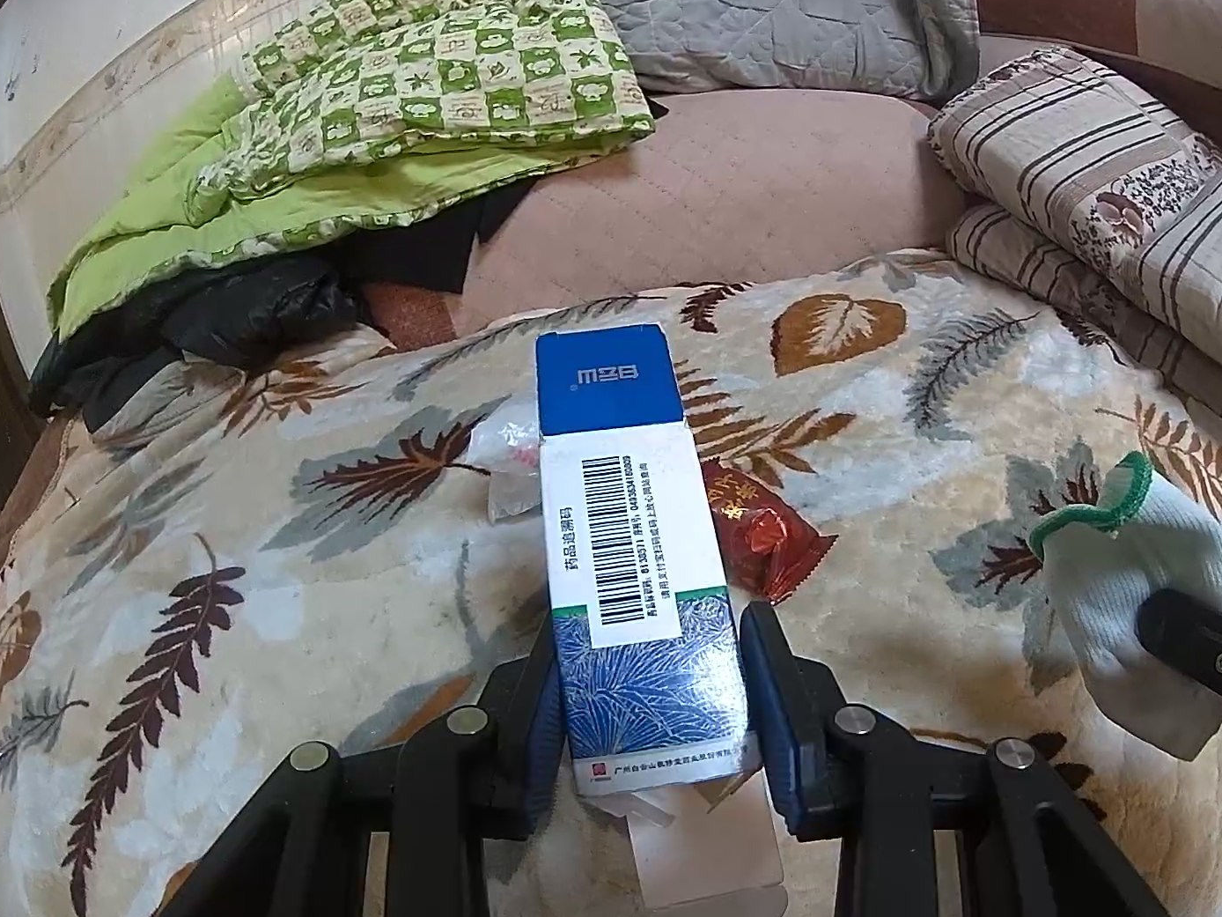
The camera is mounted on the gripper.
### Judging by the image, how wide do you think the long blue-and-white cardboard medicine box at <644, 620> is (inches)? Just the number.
1.3

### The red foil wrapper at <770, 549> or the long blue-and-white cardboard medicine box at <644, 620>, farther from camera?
red foil wrapper

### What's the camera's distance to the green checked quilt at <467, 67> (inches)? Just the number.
14.6

